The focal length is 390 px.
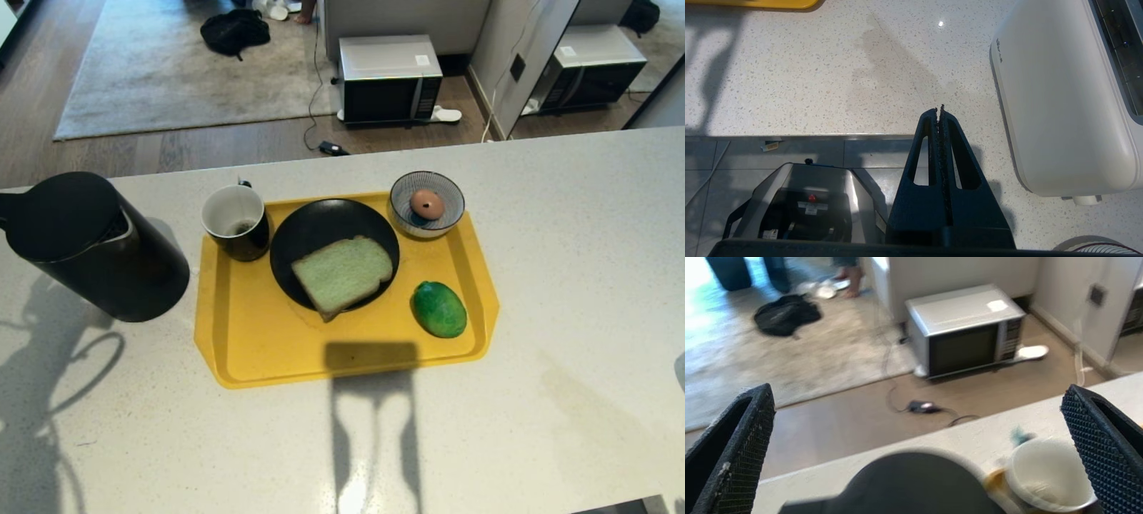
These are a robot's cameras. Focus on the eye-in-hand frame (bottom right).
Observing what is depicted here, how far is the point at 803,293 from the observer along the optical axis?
8.824ft

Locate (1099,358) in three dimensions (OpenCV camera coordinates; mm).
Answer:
(887, -127, 1939)

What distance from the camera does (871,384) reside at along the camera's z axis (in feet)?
6.584

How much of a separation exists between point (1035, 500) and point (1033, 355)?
1770 mm

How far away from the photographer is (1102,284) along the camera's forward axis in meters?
1.843

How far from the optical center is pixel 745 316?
2532 millimetres

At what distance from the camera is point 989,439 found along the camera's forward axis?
0.567 meters

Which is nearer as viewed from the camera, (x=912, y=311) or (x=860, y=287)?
(x=912, y=311)

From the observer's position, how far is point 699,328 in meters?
2.440

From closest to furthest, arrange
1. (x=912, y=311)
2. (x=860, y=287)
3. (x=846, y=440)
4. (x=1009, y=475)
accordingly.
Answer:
(x=1009, y=475), (x=846, y=440), (x=912, y=311), (x=860, y=287)

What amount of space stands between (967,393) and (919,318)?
0.438 metres

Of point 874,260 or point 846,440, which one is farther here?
point 874,260

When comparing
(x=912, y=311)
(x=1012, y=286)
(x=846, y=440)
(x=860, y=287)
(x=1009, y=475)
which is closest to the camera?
(x=1009, y=475)

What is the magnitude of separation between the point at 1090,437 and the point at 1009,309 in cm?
189.6

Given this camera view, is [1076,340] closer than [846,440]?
No

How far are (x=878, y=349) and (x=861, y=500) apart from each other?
197.9cm

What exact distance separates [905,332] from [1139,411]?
1.736 meters

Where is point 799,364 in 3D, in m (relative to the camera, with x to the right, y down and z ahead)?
(-0.647, -0.118, 2.140)

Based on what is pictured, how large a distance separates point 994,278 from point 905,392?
31.43 inches

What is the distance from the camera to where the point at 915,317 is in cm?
194.0

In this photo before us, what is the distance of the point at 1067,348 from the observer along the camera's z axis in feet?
7.096

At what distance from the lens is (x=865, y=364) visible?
2130 millimetres

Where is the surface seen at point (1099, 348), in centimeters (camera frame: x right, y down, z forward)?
(87.8, -17.7, 192.2)
